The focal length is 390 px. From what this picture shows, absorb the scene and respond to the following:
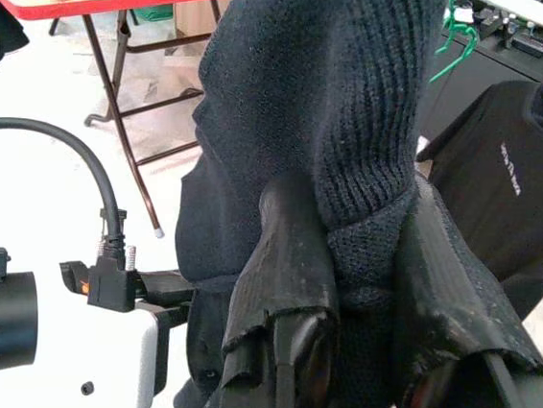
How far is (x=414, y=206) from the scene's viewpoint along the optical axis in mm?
67

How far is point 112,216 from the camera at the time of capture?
0.576ft

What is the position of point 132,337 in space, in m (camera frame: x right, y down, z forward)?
(-0.055, 0.053, 0.155)

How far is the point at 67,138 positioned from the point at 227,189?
0.106 m

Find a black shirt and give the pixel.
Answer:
[510,187]

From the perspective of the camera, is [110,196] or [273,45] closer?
[273,45]

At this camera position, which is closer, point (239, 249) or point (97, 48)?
point (239, 249)

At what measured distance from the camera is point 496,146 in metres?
0.560

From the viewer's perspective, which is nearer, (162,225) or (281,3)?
(281,3)

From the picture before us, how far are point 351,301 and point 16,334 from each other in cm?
17.2

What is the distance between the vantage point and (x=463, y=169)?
2.104 feet

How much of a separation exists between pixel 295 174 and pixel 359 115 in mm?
34

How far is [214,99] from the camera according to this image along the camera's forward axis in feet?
0.364

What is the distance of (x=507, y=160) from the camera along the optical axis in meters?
0.524

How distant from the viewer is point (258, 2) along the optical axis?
0.082 metres

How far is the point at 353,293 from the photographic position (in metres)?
0.065

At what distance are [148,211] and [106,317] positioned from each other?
91.8 cm

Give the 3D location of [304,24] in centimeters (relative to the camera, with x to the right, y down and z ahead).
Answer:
(0.6, -3.4, 7.3)
